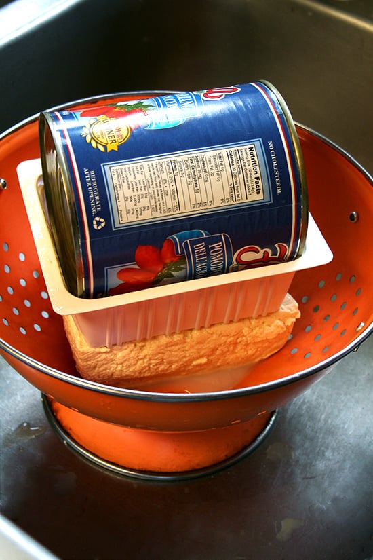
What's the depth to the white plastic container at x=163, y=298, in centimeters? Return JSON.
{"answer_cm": 45.7}
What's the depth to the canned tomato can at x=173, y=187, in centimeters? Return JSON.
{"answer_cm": 42.0}
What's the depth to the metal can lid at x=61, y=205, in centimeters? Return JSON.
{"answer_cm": 44.3}
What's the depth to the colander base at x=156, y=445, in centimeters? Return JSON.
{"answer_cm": 50.5}
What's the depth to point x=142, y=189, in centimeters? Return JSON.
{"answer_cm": 41.6}
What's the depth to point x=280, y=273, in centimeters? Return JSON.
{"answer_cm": 45.5}
